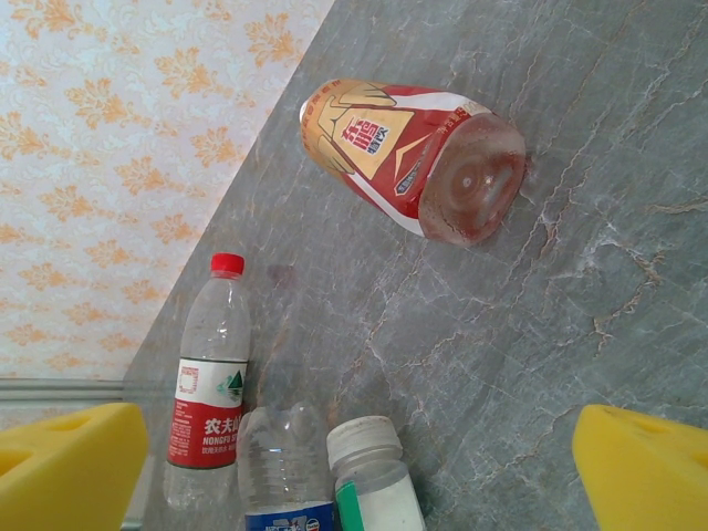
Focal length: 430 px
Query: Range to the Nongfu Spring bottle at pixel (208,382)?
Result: 14.7 in
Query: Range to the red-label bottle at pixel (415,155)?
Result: 8.1 in
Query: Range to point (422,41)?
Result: 12.2 in
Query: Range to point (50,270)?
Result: 22.7 in
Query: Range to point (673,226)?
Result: 6.7 in
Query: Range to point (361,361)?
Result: 11.6 in
